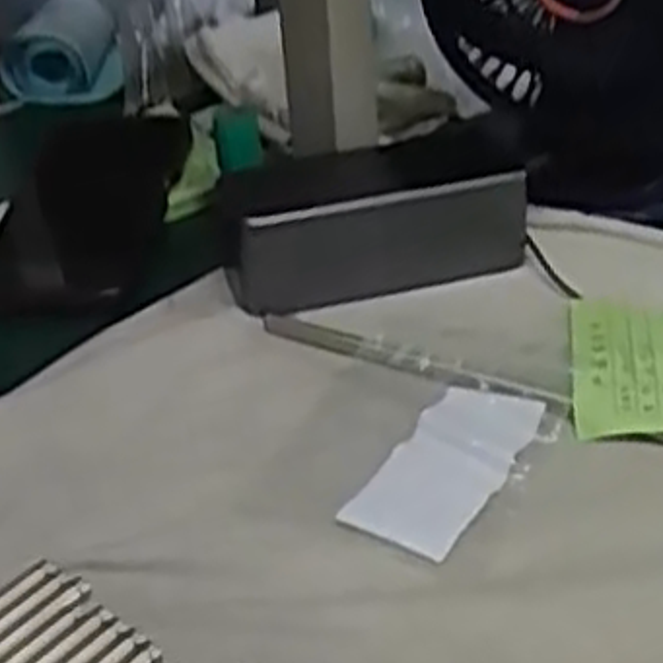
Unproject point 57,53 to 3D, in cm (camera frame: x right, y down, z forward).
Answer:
(-18.3, -18.6, 87.1)

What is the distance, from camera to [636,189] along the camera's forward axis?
0.64m

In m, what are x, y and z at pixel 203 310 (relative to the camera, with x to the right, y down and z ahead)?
(-0.057, -0.009, 0.579)

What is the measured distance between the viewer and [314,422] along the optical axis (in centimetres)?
49.3

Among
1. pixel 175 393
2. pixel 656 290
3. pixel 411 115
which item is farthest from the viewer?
pixel 411 115

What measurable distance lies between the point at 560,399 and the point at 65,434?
0.19 m

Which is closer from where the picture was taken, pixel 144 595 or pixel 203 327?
pixel 144 595

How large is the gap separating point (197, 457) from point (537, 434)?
0.13 m

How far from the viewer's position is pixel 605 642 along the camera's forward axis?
39.7cm

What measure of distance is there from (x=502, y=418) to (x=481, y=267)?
0.12 meters

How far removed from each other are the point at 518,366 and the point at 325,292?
10.0cm

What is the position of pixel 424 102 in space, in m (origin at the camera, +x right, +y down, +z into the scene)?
(0.053, -0.131, 0.759)

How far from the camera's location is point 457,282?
60.2 centimetres

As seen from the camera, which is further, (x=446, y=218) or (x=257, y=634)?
(x=446, y=218)

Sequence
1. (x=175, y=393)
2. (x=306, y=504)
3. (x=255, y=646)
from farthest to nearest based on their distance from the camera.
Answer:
(x=175, y=393) > (x=306, y=504) > (x=255, y=646)

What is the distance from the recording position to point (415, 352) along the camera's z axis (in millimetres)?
537

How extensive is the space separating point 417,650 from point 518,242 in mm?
252

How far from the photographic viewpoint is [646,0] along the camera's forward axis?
1.918 feet

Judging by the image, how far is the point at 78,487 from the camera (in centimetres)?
46.9

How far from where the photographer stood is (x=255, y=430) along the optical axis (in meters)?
0.49

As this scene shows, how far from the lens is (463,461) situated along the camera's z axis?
478 millimetres

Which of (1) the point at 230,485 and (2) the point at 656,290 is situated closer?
(1) the point at 230,485

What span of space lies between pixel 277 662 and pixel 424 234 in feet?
0.79
